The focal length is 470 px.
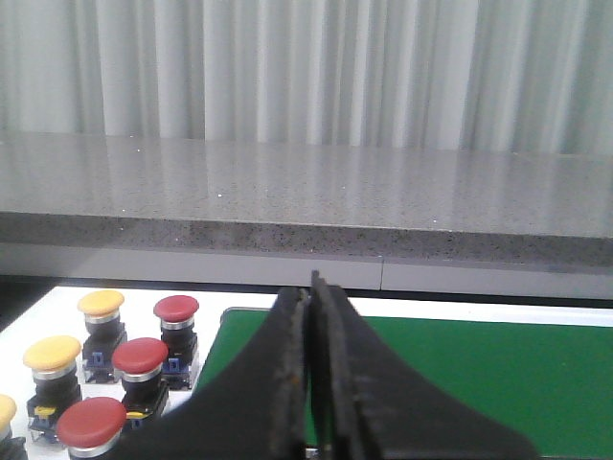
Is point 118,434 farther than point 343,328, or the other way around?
point 118,434

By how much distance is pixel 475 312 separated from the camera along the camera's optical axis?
0.57 m

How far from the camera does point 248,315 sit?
0.41m

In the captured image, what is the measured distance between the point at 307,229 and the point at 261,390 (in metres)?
0.50

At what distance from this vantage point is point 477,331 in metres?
0.40

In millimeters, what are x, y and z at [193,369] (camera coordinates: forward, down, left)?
(429, 146, 103)

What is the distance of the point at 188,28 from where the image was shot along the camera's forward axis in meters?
1.00

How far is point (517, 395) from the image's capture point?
1.064ft

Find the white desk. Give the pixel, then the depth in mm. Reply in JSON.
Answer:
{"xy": [38, 310], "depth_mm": 538}

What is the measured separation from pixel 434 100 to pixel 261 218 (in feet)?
1.92

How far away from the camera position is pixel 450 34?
967mm

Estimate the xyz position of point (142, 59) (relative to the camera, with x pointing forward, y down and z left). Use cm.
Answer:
(101.8, -32.0, 35.6)

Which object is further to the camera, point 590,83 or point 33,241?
point 590,83

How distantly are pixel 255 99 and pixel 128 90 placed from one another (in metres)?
0.28

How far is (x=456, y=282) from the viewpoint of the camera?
1.949 ft

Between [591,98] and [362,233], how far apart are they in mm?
723

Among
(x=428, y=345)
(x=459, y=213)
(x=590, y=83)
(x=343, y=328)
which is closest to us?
(x=343, y=328)

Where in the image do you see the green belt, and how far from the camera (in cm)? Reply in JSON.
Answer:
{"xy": [460, 375], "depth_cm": 34.4}

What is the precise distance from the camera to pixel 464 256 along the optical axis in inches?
22.70
